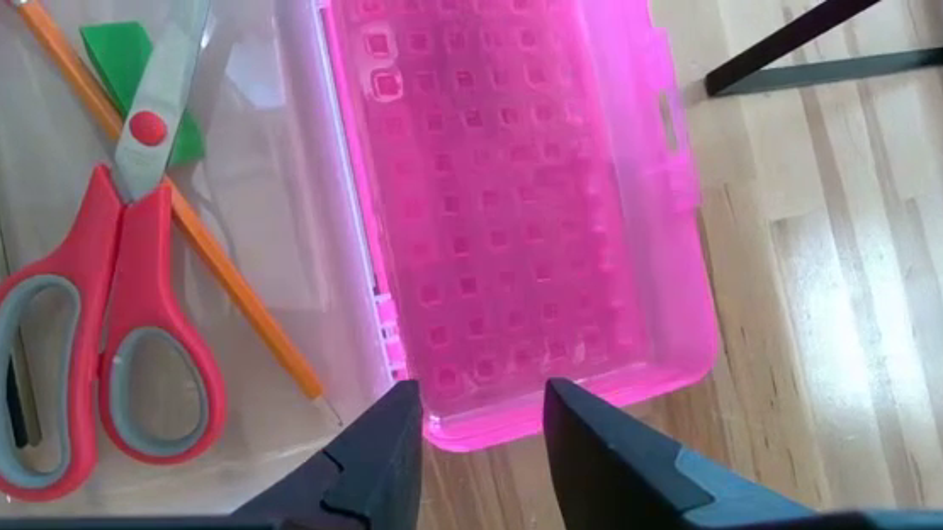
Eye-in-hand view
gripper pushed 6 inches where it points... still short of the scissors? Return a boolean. False
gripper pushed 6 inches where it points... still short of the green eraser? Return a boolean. False
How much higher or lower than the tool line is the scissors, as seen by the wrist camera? Up: 0.3 inches
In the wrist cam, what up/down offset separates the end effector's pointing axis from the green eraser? Up: 3.0 inches
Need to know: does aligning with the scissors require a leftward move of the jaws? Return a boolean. True
